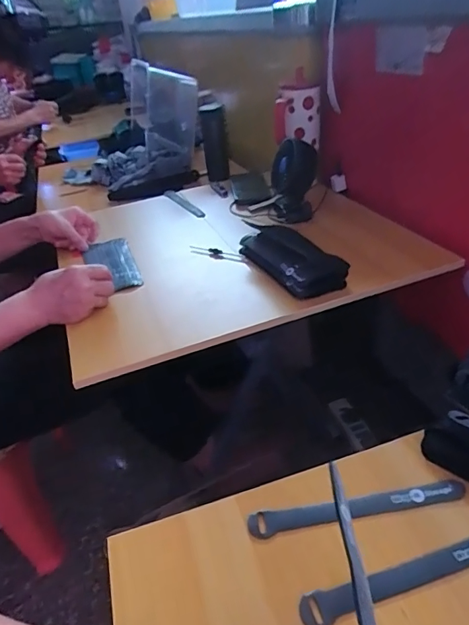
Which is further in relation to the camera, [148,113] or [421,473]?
[148,113]

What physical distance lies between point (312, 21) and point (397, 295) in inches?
31.20

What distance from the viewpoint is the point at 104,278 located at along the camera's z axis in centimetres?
70.3

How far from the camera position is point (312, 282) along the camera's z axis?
26.23 inches

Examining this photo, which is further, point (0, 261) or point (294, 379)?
point (294, 379)

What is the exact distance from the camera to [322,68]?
108.8 cm

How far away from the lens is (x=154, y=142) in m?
1.612

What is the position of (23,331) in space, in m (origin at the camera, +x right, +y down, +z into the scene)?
(-0.309, 0.029, 0.666)

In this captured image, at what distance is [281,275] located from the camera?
0.722 m

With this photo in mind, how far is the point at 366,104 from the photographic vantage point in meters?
1.029

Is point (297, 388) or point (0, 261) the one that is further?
point (297, 388)

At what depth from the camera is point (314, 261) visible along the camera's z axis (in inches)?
27.89

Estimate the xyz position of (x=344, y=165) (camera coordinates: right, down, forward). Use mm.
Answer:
(255, -340, 1053)

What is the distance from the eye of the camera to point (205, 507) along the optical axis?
0.436 m

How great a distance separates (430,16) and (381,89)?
165 mm

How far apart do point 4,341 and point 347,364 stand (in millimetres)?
813

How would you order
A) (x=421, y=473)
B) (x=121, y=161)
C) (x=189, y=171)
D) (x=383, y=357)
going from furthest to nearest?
(x=121, y=161)
(x=189, y=171)
(x=383, y=357)
(x=421, y=473)

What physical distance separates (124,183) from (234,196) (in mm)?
544

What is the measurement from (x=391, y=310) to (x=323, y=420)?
32.9cm

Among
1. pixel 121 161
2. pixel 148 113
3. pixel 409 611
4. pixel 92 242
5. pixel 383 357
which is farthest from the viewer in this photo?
pixel 148 113

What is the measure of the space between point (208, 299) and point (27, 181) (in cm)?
141.0

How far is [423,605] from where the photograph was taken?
35.2 cm

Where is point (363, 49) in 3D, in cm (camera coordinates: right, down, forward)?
(29.4, -59.9, 103.6)
